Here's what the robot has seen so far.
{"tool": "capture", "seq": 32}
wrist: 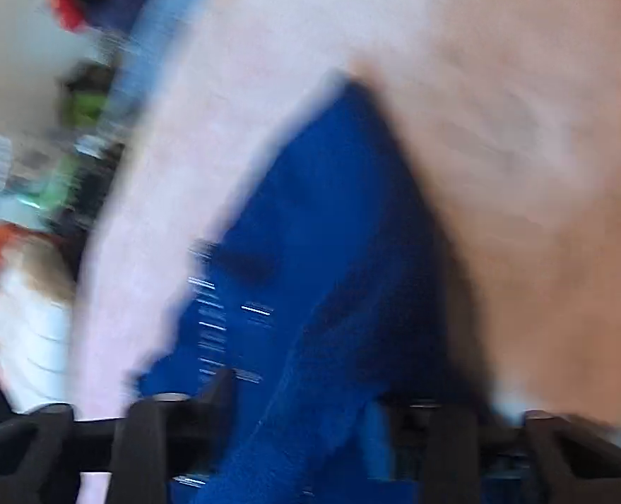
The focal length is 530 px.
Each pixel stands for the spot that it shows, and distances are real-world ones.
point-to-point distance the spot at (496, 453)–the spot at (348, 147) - 139mm
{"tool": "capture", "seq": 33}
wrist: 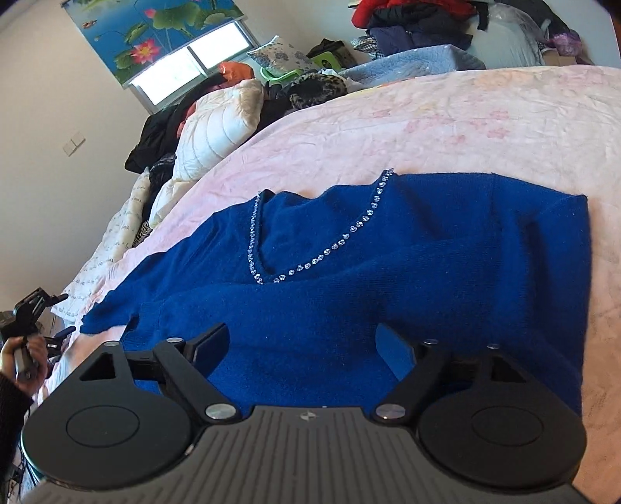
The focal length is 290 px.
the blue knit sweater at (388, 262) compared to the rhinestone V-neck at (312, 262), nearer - the blue knit sweater
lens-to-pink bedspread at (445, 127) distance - 260mm
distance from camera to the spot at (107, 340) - 360mm
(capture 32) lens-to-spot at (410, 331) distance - 145mm
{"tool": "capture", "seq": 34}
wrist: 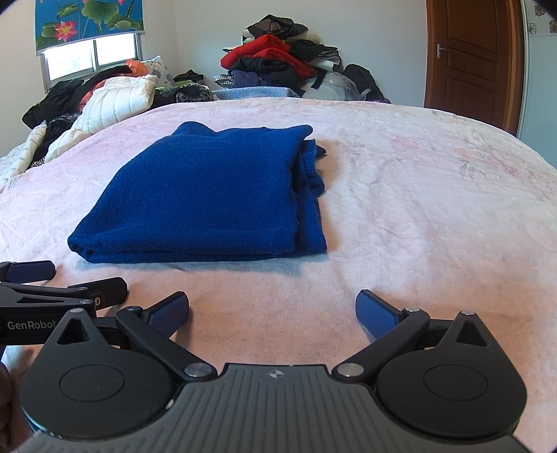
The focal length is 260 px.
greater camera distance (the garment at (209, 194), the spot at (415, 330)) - the garment at (209, 194)
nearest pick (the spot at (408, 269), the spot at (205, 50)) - the spot at (408, 269)
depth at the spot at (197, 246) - 170mm
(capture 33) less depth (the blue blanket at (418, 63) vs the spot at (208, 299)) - the spot at (208, 299)
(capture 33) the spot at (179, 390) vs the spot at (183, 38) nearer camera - the spot at (179, 390)
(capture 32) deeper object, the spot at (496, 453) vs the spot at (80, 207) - the spot at (80, 207)
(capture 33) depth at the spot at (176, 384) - 66mm
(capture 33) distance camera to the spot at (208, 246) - 356mm
